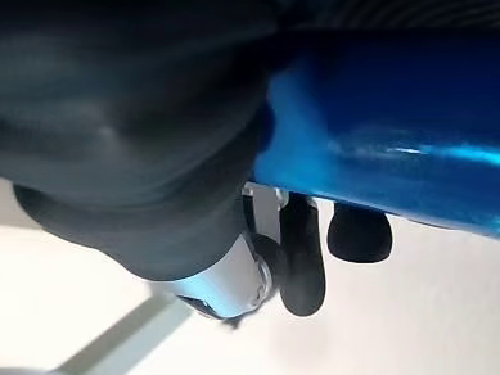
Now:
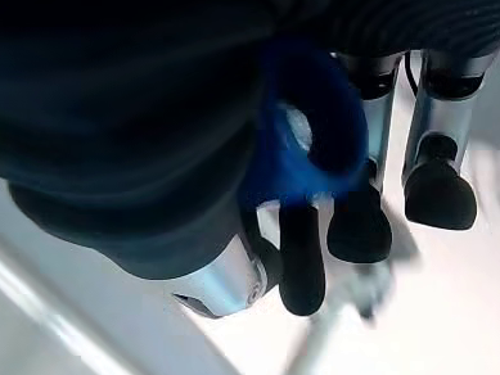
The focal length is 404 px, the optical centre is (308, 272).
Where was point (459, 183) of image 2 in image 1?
moved
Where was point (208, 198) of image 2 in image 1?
on the gripper
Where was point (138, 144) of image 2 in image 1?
on the gripper
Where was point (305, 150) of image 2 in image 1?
moved
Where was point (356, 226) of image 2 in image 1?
moved
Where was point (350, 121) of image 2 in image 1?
moved
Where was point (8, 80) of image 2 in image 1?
on the gripper
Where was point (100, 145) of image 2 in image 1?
on the gripper
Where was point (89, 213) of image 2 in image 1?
on the gripper
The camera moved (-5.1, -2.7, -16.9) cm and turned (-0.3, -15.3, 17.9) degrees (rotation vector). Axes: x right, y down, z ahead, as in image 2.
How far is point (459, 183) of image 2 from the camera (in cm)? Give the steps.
Match in image 1: it moved, so can't triangulate
Depth ≈ 13.0 cm
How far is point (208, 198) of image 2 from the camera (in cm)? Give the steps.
Match in image 1: it moves with the camera, so can't triangulate
Depth ≈ 7.1 cm
